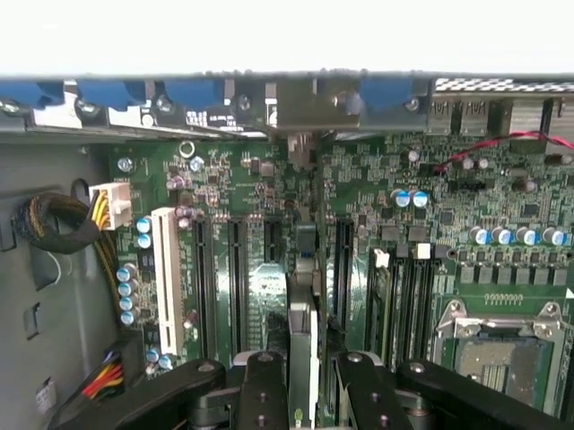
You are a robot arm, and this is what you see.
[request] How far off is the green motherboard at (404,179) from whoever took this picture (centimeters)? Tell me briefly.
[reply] It's roughly 19.7cm from the lens.
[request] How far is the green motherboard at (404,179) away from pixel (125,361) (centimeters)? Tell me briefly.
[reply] My estimate is 19.1cm.
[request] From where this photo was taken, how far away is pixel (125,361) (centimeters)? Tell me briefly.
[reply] The depth is 20.3cm.
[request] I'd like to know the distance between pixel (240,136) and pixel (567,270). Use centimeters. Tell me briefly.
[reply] About 20.0cm.
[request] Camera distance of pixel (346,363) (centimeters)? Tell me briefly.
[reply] 10.1cm from the camera.
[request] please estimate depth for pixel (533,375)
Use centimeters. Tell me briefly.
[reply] It's about 21.4cm away.
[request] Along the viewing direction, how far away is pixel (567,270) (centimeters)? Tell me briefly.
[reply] Roughly 20.2cm.
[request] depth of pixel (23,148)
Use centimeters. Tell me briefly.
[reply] Close to 15.0cm.
